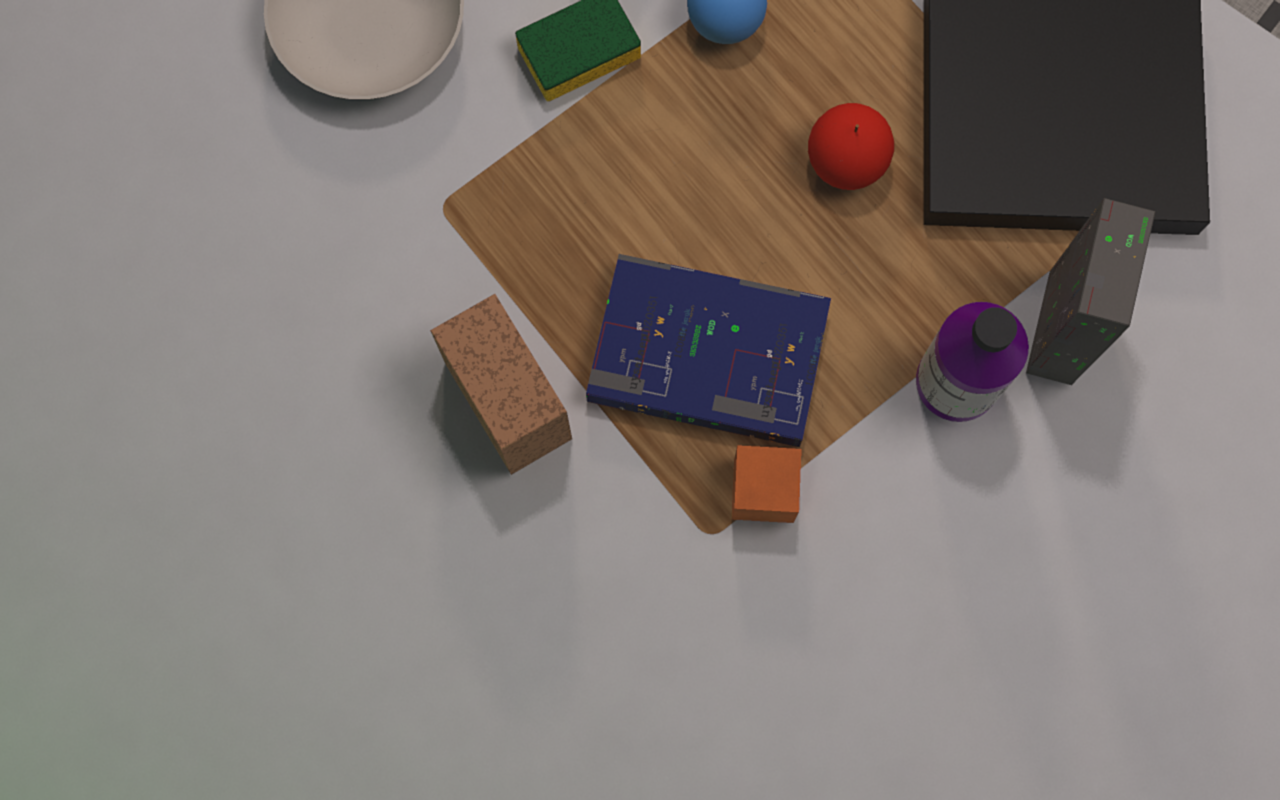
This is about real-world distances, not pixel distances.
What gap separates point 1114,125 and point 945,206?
157mm

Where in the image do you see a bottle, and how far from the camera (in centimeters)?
[971,361], 122.9 centimeters

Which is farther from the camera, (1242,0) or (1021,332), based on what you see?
(1242,0)

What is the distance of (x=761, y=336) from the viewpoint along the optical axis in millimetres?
1337

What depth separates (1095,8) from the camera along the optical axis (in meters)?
1.397

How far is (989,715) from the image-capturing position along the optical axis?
129.1 centimetres

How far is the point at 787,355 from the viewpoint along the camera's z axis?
1334mm

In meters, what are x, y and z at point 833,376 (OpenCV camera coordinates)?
(0.156, -0.019, 1.356)

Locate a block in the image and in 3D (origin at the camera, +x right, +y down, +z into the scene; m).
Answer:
(766,484), at (0.097, 0.065, 1.285)

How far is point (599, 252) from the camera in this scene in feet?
4.534

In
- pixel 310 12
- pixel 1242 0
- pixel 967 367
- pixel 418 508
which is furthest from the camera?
pixel 1242 0

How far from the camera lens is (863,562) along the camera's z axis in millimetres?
1320

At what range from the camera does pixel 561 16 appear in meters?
1.401

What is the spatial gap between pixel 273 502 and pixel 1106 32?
0.781 metres

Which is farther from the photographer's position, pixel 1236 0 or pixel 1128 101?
pixel 1236 0

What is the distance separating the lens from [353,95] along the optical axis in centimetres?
138.1

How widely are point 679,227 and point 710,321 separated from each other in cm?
9.5

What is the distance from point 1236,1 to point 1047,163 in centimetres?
106.2

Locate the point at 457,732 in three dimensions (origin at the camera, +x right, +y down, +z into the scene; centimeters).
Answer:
(-14.0, 25.5, 129.0)
